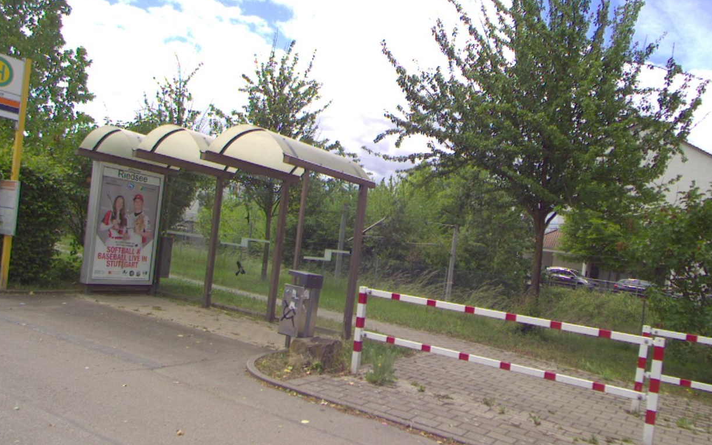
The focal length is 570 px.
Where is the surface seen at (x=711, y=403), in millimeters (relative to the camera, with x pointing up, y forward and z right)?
(-2214, 7040, 4528)

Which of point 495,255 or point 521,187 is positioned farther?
point 495,255

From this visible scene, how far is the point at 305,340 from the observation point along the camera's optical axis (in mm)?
6230

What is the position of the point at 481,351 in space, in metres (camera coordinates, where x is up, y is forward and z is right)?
(-1.92, 8.74, 1.95)

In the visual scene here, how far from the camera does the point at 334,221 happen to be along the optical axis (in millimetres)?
47075

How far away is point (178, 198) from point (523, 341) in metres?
7.28

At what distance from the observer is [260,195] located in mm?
17043

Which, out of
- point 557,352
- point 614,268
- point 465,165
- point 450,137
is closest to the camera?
point 557,352

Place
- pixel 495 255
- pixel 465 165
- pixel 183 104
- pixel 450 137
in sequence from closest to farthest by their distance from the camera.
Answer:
1. pixel 450 137
2. pixel 465 165
3. pixel 183 104
4. pixel 495 255

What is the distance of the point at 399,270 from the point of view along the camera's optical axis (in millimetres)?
41803

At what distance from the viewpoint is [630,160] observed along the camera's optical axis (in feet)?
33.8

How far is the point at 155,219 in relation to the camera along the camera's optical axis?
10.8 metres

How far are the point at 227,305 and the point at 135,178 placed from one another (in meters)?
2.74

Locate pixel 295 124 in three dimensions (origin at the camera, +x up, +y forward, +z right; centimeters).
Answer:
(291, 1798, -185)

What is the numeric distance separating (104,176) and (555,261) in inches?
2135

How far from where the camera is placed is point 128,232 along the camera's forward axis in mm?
10334

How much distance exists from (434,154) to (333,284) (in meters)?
6.64

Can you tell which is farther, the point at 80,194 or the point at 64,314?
the point at 80,194

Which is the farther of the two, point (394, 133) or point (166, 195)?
point (394, 133)

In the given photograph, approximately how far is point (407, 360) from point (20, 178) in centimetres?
690

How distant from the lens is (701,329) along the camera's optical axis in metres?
8.04

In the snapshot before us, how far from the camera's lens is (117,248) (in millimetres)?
10206

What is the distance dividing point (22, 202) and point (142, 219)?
1.88m
